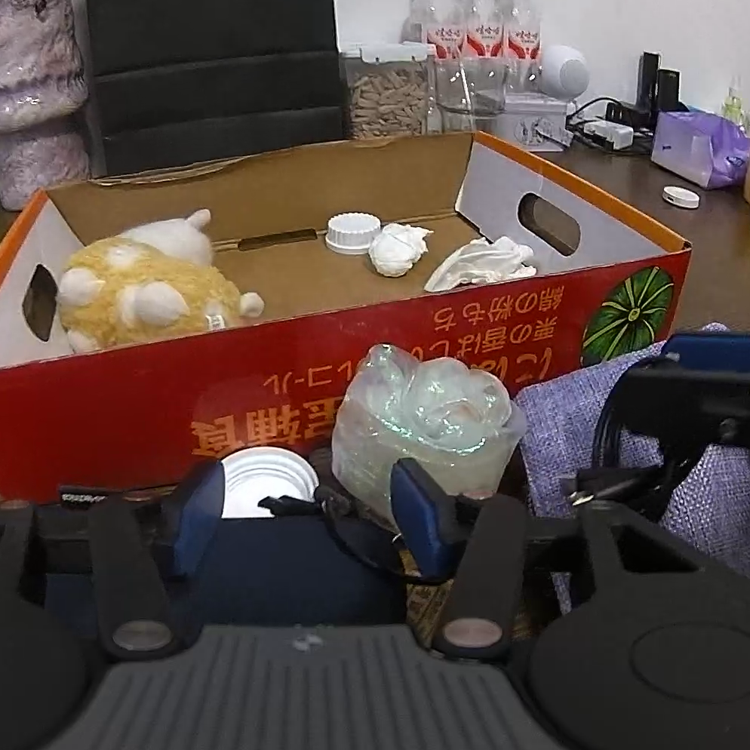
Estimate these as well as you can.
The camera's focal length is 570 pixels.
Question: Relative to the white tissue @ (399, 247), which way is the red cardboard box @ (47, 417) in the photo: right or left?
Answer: Left

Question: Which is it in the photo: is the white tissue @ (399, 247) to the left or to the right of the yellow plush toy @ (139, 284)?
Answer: Right

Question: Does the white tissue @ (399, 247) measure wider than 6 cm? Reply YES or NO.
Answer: NO

